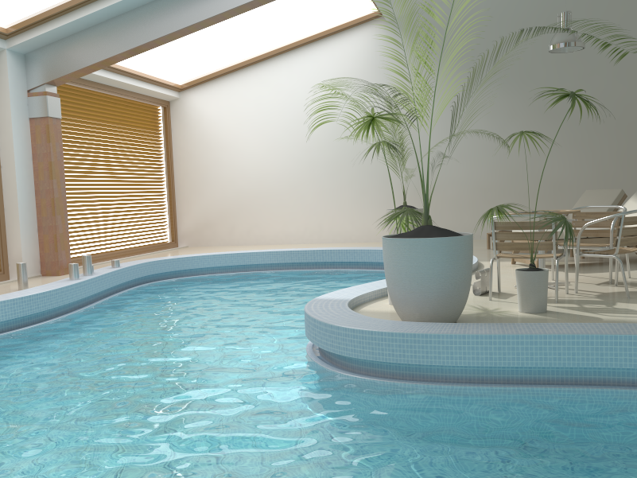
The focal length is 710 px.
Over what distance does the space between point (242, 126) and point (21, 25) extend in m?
5.63

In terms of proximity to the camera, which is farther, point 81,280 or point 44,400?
point 81,280

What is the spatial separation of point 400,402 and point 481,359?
61 cm

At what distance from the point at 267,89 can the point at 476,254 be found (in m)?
5.90

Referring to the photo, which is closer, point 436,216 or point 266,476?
point 266,476

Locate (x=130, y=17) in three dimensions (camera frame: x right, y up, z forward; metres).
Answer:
(-2.45, 2.88, 9.21)

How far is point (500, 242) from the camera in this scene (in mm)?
6141

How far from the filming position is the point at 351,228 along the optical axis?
13780 millimetres

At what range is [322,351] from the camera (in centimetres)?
537

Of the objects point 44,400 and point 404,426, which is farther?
point 44,400

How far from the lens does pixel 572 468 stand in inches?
121

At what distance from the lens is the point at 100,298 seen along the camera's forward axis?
9107 millimetres

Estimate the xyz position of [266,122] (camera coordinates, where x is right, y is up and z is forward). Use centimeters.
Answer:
(-103, 232, 1403)

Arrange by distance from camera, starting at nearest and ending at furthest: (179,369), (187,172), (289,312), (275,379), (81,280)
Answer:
(275,379) < (179,369) < (289,312) < (81,280) < (187,172)

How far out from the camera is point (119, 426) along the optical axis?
387 centimetres

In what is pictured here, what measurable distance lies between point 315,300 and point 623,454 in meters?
3.16

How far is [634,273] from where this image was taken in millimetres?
7455

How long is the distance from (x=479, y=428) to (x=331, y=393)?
1.06 m

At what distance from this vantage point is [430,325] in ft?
15.3

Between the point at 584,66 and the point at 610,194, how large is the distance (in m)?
3.24

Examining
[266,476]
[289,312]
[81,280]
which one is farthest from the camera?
[81,280]

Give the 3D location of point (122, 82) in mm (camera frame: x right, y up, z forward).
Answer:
(-3405, 2713, 12208)

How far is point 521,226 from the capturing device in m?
6.02
